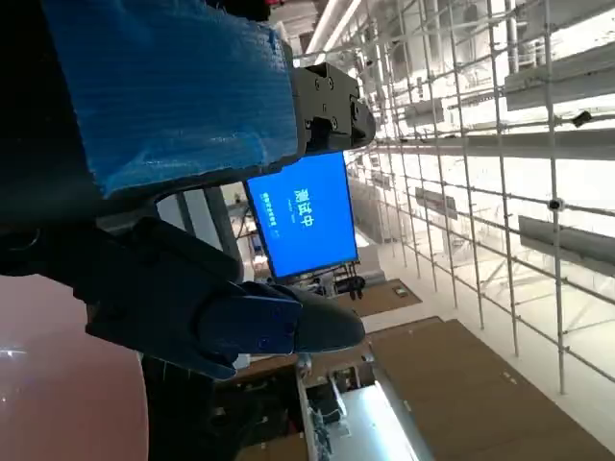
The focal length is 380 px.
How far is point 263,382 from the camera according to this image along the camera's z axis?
289.3cm

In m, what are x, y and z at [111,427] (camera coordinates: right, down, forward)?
(-0.147, 0.148, 0.283)

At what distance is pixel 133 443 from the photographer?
11.20 inches

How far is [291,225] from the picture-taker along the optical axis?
1.273 meters

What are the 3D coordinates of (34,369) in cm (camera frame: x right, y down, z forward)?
(-19.6, 9.8, 26.9)

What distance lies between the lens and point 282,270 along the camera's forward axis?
135.2 cm

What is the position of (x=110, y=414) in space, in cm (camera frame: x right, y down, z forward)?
(-15.1, 13.9, 28.6)

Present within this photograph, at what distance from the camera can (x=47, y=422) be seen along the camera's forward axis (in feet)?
0.878

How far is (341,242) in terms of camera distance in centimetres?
136.0

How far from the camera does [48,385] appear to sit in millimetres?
273

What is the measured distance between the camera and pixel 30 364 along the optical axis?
267mm

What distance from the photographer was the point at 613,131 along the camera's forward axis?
2.145 metres
